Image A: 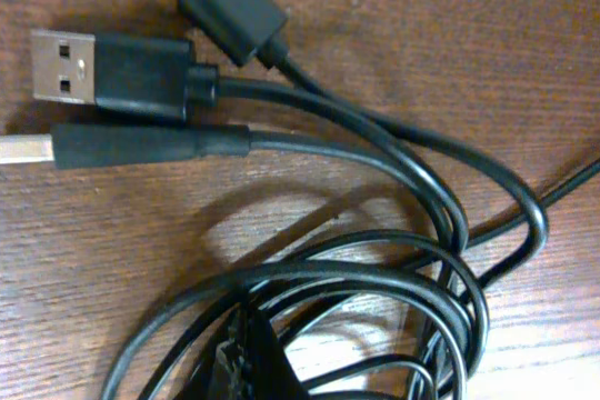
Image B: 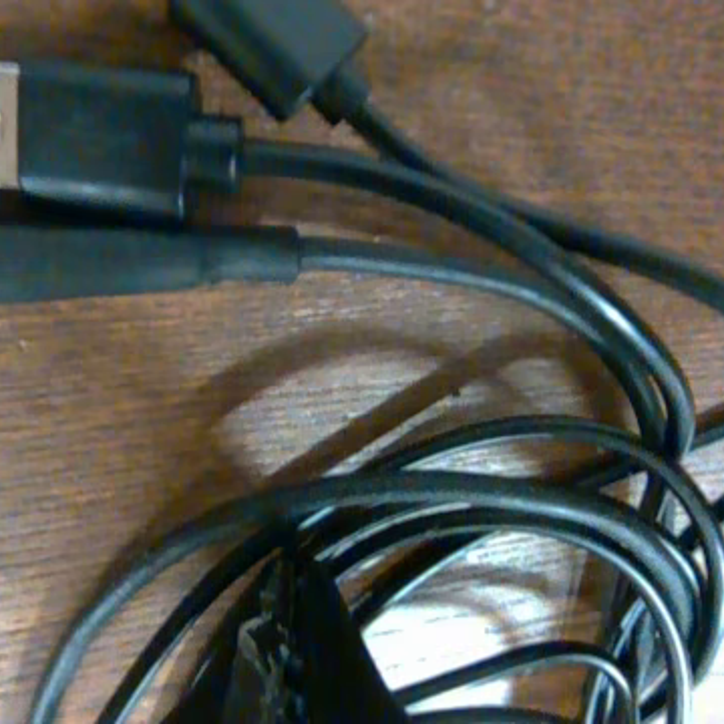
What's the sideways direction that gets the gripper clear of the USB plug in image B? Right
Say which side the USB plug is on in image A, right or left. Left
